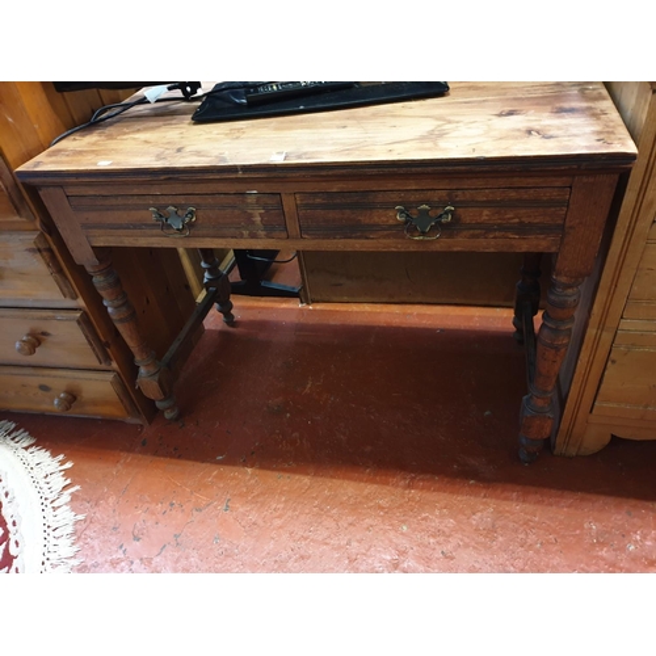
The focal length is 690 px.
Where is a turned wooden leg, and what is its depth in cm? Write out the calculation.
Pixel: (547, 366)
Edge pixels: (526, 462), (566, 282)
Size in the image = sqrt((566 - 526)^2 + (462 - 282)^2) = 184 px
True size: about 36.5 cm
Depth = focal length * true size / size in the image = 690 * 36.5 / 184 = 136.9 cm
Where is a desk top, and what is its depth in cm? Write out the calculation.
Pixel: (358, 135)
Edge pixels: (17, 172), (621, 125)
Size in the image = sqrt((621 - 17)^2 + (172 - 125)^2) = 606 px
True size: about 108.8 cm
Depth = focal length * true size / size in the image = 690 * 108.8 / 606 = 123.9 cm
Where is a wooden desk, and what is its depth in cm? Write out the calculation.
Pixel: (353, 198)
Edge pixels: (28, 183), (610, 198)
Size in the image = sqrt((610 - 28)^2 + (198 - 183)^2) = 582 px
True size: about 105.0 cm
Depth = focal length * true size / size in the image = 690 * 105.0 / 582 = 124.5 cm
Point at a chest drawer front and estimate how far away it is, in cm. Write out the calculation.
Pixel: (462, 222)
Edge pixels: (299, 214), (564, 211)
Size in the image = sqrt((564 - 299)^2 + (214 - 211)^2) = 265 px
True size: about 46.6 cm
Depth = focal length * true size / size in the image = 690 * 46.6 / 265 = 121.3 cm
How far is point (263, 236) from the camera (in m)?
1.304
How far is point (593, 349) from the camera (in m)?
1.367
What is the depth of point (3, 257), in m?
1.460
